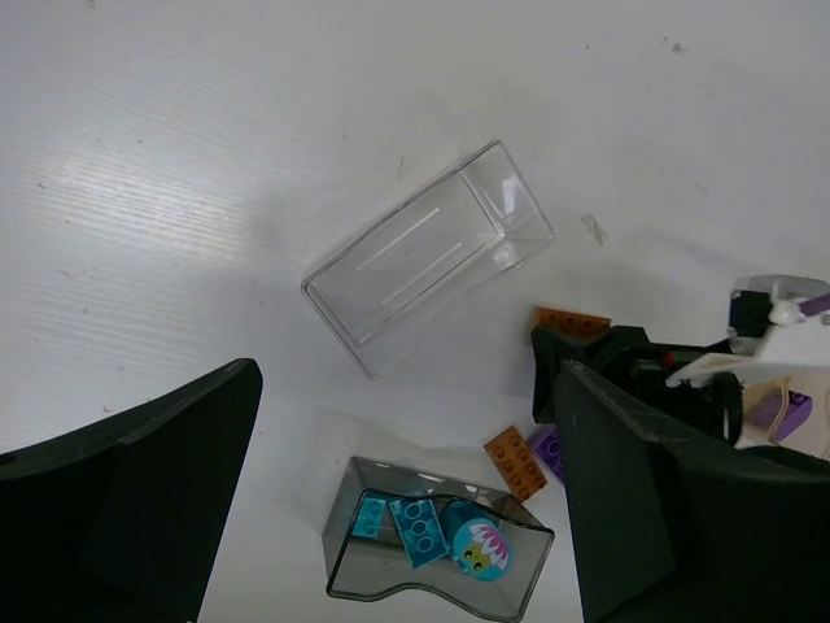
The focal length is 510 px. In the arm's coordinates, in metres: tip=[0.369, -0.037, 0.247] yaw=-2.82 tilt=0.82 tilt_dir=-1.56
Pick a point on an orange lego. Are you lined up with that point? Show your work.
Orange lego: pixel (509, 451)
Spot straight below the gripper: (310, 304)
Offset right in the image ~ 0.161 m
Offset up in the image ~ -0.127 m
Image right, in the arm's axes = (cos(yaw), sin(yaw)) = (cos(-2.82), sin(-2.82)) = (-0.949, -0.316)
Image up, in the arm's axes = (-sin(yaw), cos(yaw)) = (0.316, -0.949)
Move = offset right * image right + offset up * image up = 0.161 * (-0.949, -0.316) + (-0.127) * (0.316, -0.949) = (-0.193, 0.070) m
New position = tip + move = (0.369, -0.037) + (-0.193, 0.070) = (0.176, 0.033) m
Length of the move = sqrt((-0.193)**2 + 0.070**2) = 0.205 m
Lined up (within 0.02 m)? 0.205 >= 0.02, so no
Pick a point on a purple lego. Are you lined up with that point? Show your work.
Purple lego: pixel (546, 441)
Spot straight below the gripper: (310, 304)
Offset right in the image ~ 0.190 m
Offset up in the image ~ -0.119 m
Image right, in the arm's axes = (cos(yaw), sin(yaw)) = (cos(-2.82), sin(-2.82)) = (-0.949, -0.316)
Image up, in the arm's axes = (-sin(yaw), cos(yaw)) = (0.316, -0.949)
Move = offset right * image right + offset up * image up = 0.190 * (-0.949, -0.316) + (-0.119) * (0.316, -0.949) = (-0.218, 0.053) m
New position = tip + move = (0.369, -0.037) + (-0.218, 0.053) = (0.151, 0.016) m
Length of the move = sqrt((-0.218)**2 + 0.053**2) = 0.224 m
Lined up (within 0.02 m)? 0.224 >= 0.02, so no
